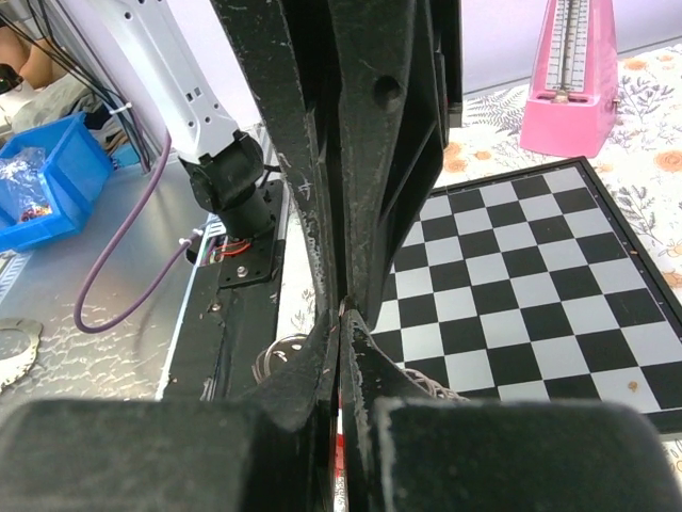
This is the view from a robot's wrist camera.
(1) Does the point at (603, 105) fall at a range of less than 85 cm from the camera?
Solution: yes
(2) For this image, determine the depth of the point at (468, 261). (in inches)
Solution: 18.3 in
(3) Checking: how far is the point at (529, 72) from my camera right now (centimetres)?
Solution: 77.1 cm
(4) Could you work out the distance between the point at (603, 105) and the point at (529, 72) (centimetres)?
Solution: 28.0 cm
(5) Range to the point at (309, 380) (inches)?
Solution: 3.4 in
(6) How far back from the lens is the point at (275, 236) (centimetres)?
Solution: 60.4 cm
